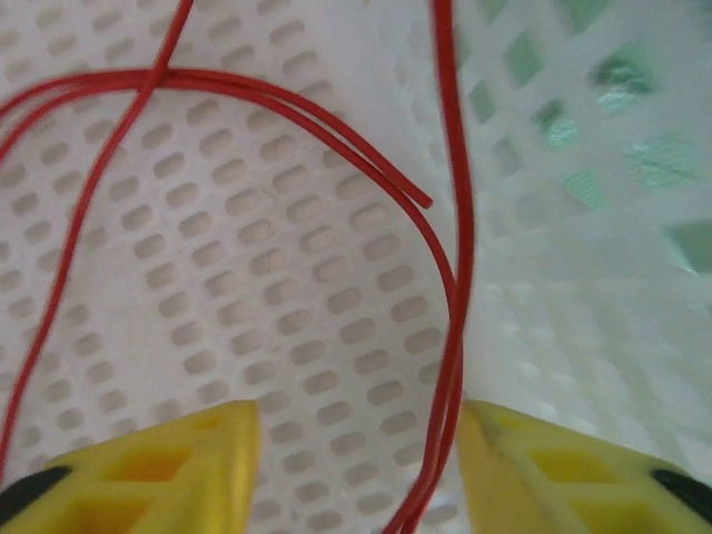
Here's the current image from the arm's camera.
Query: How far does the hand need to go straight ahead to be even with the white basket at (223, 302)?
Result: 4.0 centimetres
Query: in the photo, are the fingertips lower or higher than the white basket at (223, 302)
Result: lower
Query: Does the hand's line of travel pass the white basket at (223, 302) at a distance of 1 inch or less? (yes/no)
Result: no
